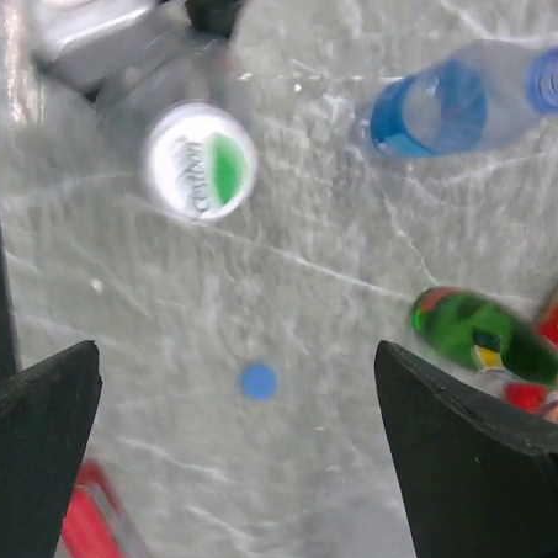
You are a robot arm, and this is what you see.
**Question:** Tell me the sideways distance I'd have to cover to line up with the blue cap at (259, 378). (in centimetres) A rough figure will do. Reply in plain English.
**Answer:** 1 cm right, approximately.

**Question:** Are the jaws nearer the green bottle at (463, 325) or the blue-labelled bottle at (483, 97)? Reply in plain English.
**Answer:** The answer is the blue-labelled bottle.

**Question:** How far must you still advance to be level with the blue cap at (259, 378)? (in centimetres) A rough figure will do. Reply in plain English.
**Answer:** Estimated 16 cm.

